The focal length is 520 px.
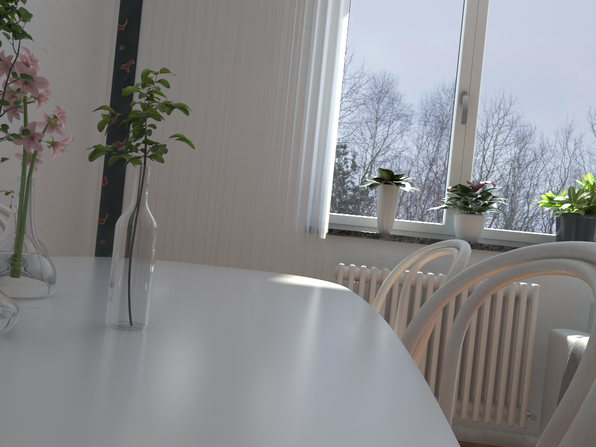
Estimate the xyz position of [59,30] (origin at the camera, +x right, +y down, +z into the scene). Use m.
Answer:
(-1.02, -0.86, 2.20)

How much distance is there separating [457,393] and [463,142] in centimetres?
125

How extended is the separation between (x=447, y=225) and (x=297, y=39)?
1.20 metres

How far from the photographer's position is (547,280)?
2413 millimetres

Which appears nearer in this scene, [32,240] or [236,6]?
[32,240]

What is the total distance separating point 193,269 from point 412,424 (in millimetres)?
1092

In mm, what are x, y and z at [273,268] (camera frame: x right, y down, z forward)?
(-115, 172, 2466)

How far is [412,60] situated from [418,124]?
1.11 feet

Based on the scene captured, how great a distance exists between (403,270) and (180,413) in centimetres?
104

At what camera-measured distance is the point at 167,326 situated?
616mm

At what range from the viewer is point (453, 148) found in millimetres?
2676

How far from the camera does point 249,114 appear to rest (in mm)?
2493

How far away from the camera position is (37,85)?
2.36 ft

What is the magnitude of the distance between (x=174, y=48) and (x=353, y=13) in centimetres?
97

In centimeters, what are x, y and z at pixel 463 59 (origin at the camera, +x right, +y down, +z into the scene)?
(86, -90, 267)

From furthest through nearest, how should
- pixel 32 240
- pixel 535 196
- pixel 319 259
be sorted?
pixel 535 196 > pixel 319 259 > pixel 32 240

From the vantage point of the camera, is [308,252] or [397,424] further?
[308,252]

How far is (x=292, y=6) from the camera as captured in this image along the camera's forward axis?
2466 mm

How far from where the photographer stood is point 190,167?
8.24 feet

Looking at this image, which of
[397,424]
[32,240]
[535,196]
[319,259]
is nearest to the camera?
[397,424]

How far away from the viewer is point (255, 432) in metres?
0.32

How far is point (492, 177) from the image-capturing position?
8.83ft
